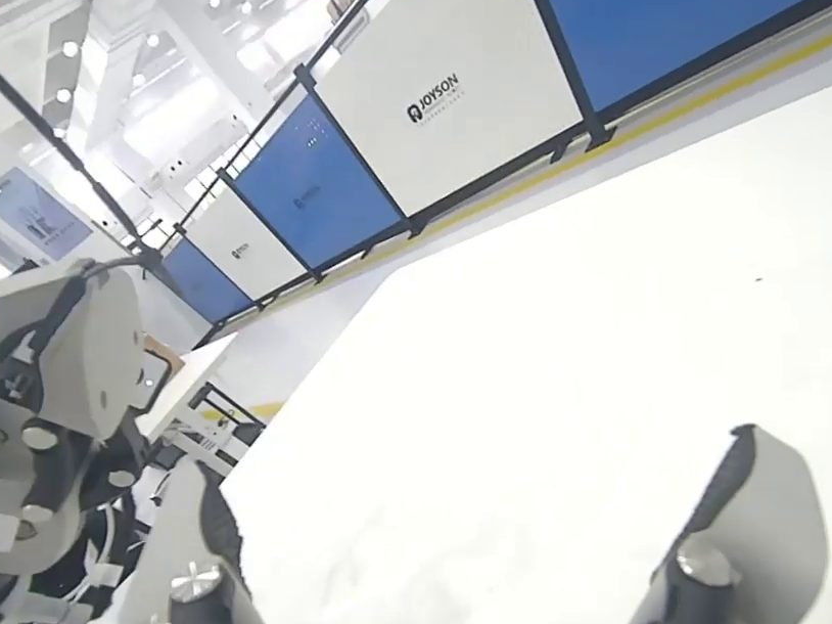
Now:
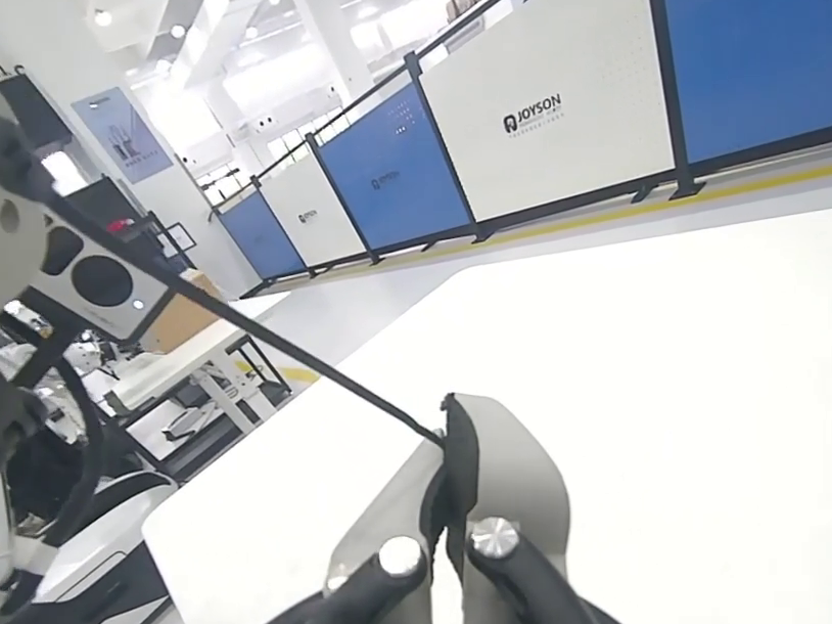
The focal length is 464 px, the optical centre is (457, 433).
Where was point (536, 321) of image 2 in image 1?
[461, 309]
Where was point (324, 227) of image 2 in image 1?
[260, 258]
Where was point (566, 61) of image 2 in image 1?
[454, 39]
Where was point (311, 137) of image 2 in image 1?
[223, 172]
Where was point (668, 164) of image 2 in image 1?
[576, 117]
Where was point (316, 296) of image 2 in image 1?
[270, 327]
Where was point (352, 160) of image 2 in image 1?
[269, 184]
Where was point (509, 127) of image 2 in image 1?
[414, 117]
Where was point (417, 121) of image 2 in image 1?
[325, 130]
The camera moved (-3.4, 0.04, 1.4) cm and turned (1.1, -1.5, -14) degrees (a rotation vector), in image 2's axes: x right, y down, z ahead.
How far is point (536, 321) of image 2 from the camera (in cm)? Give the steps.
Match in image 1: (461, 309)
Lens distortion: small
Corrected for the turn = (461, 309) rotated by (-1.1, 1.5, 14) degrees = (502, 324)
Shift in x = 502 - 536 = -34 px
Pixels from centre = 502 - 457 = 45 px
Depth = (focal length * move right - pixels from centre * move ahead) / shift = (464 * (-3.4) - 45 * 1.4) / (-34) = (-1577.6 - 63) / (-34) = -1640.6 / (-34) = 48.3 cm
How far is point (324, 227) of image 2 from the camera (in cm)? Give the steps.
Match in image 1: (260, 258)
Lens distortion: small
Corrected for the turn = (260, 258) rotated by (-1.1, 1.5, 14) degrees = (322, 229)
Shift in x = 322 - 324 = -2 px, too small to triangulate
Depth by eye ≈ 406.6 cm
